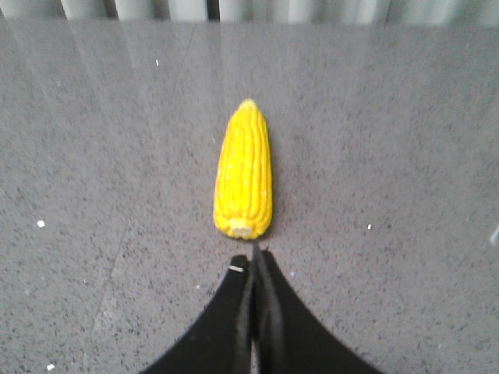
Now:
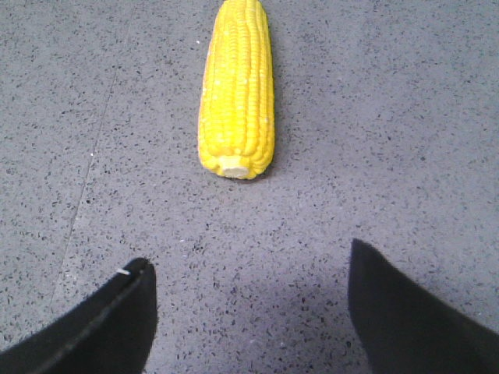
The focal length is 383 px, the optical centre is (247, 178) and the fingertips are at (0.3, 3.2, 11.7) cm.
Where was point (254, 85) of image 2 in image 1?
[257, 169]
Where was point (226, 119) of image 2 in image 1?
[236, 192]
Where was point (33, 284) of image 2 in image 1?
[76, 319]
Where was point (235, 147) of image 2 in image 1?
[242, 212]
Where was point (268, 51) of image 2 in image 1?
[267, 146]
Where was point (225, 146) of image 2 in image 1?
[235, 211]
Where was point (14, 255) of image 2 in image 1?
[62, 296]
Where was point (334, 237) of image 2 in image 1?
[320, 285]
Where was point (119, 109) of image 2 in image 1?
[151, 187]
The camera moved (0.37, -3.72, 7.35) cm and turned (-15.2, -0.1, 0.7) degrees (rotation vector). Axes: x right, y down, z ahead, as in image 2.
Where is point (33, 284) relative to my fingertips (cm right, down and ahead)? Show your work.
Same point in image 1: (76, 319)
Lens distortion: small
With the camera's turn undone = (76, 319) rotated by (15.2, 0.1, -0.7) degrees = (88, 213)
Shift in y = 213 - 284 = -71 px
Pixels from centre = 213 - 178 = 35 px
Depth = (focal length * move down - pixels from centre * move ahead) / shift = (383 * (-3.72) - 35 * 7.35) / (-71) = (-1424.76 - 257.25) / (-71) = -1682.01 / (-71) = 23.7 cm
Right of the camera ≈ -13.1 cm
Down from the camera ≈ 6.5 cm
From the fingertips = (right, down, depth) - fingertips = (-13.1, 6.5, 23.7) - (0.3, 3.2, 11.7) = (-13.4, 3.3, 12.0) cm
Between the fingers? no
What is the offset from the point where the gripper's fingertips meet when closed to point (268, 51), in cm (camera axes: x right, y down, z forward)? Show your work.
Same point in image 1: (267, 146)
Lens distortion: small, but the parallax is too slight for a reliable depth
Depth by eye ≈ 28.5 cm
Right of the camera ≈ 1.6 cm
Down from the camera ≈ -9.3 cm
From the fingertips = (right, down, depth) - fingertips = (1.6, -9.3, 28.5) - (0.3, 3.2, 11.7) = (1.3, -12.5, 16.8) cm
Between the fingers? no
